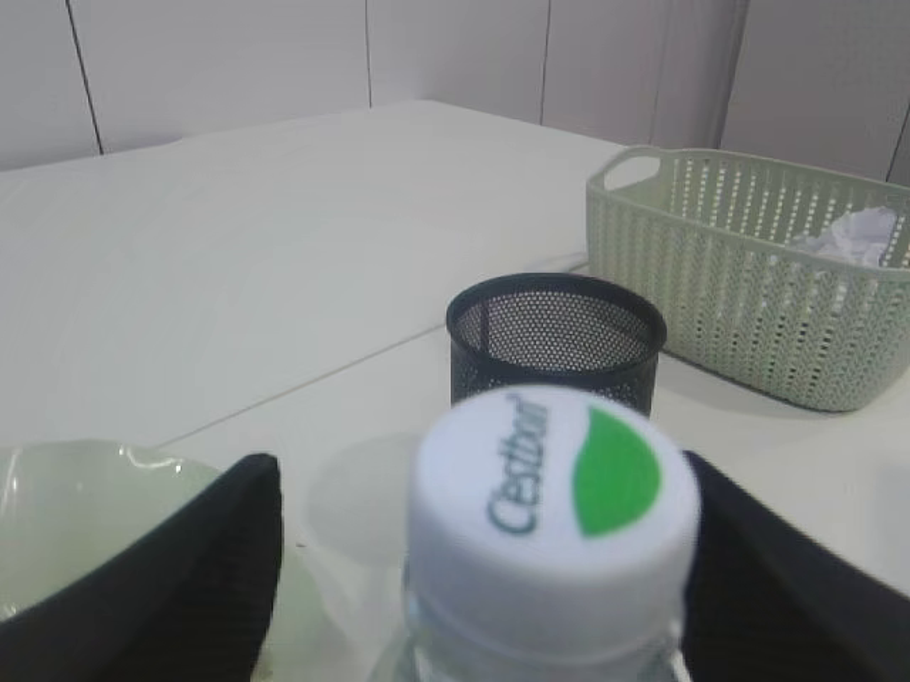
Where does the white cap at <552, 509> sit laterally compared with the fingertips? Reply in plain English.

Centering the tool tip on the white cap at <552, 509> calls for a sideways translation of 0.9 cm to the right.

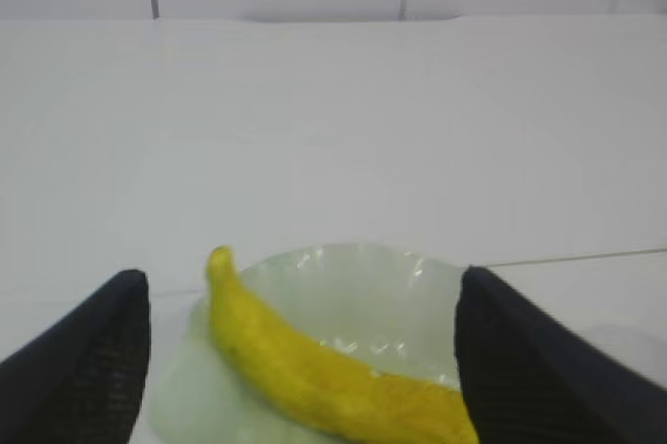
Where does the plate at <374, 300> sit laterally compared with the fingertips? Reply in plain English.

Centering the tool tip on the plate at <374, 300> calls for a sideways translation of 4.9 cm to the right.

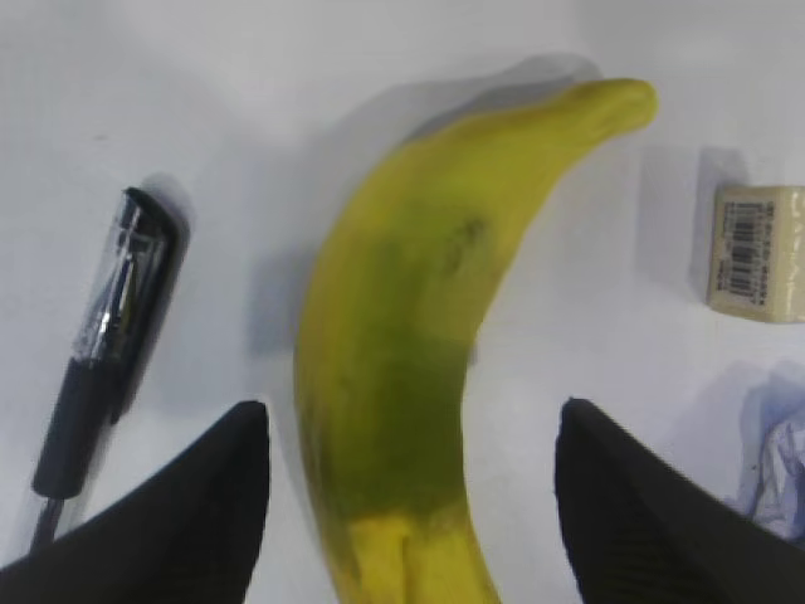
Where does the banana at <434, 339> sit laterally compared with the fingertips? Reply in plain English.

Centering the tool tip on the banana at <434, 339> calls for a sideways translation of 0.3 cm to the right.

